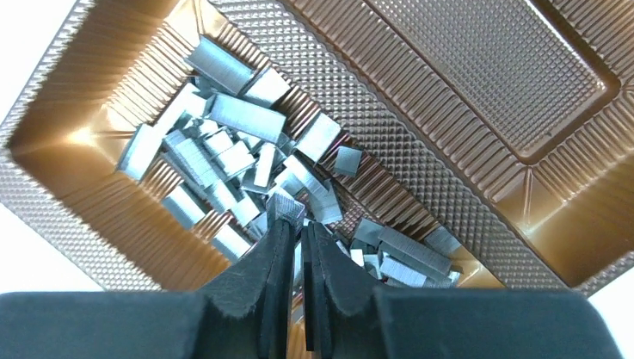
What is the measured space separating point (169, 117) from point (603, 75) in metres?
0.19

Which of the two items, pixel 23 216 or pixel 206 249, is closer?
pixel 23 216

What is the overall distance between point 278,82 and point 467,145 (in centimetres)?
8.9

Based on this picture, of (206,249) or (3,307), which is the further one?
(206,249)

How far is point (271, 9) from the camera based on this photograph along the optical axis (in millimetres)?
119

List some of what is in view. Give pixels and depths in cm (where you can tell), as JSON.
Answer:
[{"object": "short staple strip", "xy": [286, 206]}, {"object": "staples", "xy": [227, 138], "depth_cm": 16.9}]

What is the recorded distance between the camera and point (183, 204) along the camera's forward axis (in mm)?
178

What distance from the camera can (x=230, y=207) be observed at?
0.582 ft

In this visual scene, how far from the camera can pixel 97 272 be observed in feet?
0.49

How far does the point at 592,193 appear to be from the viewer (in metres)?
0.17

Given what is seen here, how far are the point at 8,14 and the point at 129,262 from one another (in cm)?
13.4

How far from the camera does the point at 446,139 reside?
0.17 meters

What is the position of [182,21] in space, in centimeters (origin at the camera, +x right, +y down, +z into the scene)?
(-5.9, -7.0, 16.2)

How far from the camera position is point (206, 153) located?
0.560ft

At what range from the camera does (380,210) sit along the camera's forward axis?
0.18 metres

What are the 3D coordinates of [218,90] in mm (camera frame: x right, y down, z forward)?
(-45, -40, 167)

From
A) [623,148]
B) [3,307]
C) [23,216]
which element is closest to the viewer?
[3,307]
